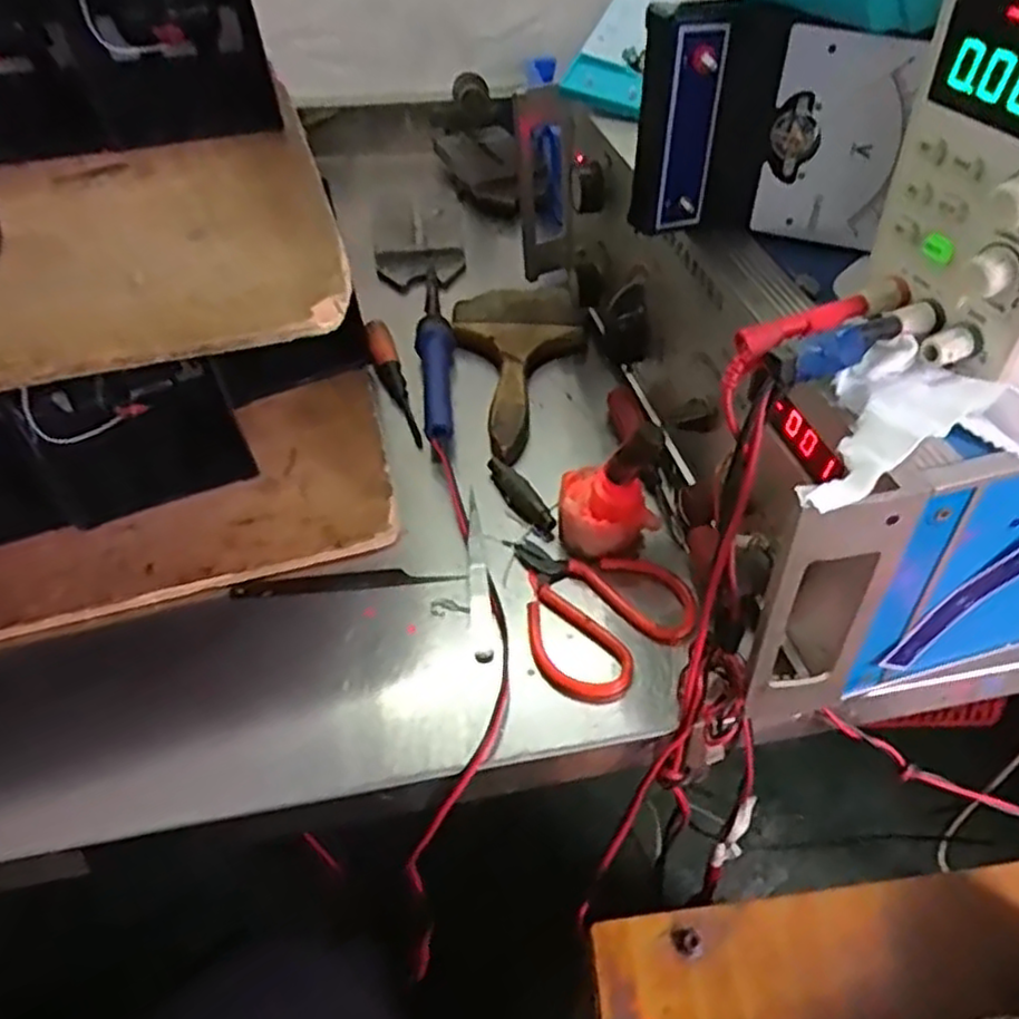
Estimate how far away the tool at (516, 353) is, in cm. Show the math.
Edge pixels: (513, 288), (513, 466)
True size across the line of sight ≈ 12.7 cm
Size in pixels = 466 − 288 = 178 px
Focal length ≈ 770 px
Distance = focal length × true size / size in pixels = 770 × 12.7 / 178 = 54.9 cm
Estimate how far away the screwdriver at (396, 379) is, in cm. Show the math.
Edge pixels: (379, 320), (416, 446)
True size across the line of sight ≈ 9.2 cm
Size in pixels = √((416 − 379)² + (446 − 320)²) = 131 px
Distance = focal length × true size / size in pixels = 770 × 9.2 / 131 = 54.1 cm
